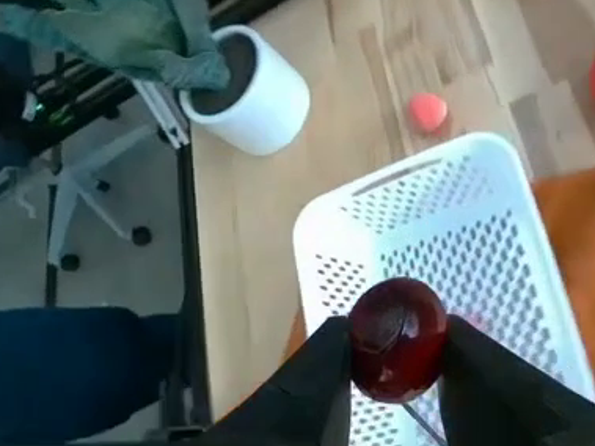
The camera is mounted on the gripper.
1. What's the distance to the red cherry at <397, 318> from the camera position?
9.2 cm
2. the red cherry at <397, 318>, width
1.7 cm
